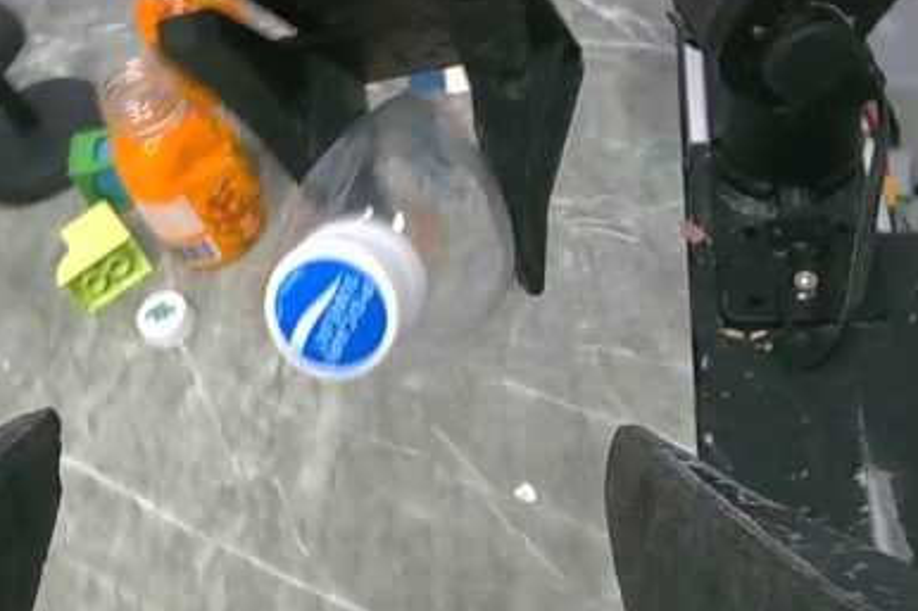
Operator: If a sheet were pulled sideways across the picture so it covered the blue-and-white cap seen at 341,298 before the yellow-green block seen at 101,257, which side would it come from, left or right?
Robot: Right
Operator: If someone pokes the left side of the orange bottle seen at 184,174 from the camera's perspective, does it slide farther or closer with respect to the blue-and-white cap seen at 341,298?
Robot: Closer
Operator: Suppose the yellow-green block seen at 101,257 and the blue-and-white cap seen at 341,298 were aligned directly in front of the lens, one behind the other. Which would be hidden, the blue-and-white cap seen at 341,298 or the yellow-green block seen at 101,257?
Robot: The yellow-green block
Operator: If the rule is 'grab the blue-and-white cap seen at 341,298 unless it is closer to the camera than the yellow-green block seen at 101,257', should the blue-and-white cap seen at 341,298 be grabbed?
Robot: No
